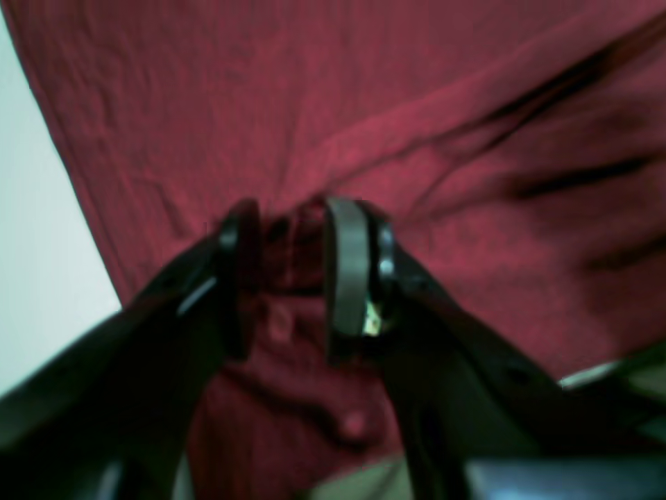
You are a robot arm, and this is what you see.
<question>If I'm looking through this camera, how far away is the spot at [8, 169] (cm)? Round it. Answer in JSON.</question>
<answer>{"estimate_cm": 20}</answer>
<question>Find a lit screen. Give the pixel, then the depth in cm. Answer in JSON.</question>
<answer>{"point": null, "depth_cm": null}</answer>
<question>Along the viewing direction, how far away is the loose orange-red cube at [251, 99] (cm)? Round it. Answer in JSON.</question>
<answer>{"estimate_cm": null}</answer>
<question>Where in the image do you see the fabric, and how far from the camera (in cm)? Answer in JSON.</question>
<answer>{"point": [476, 104], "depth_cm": 19}</answer>
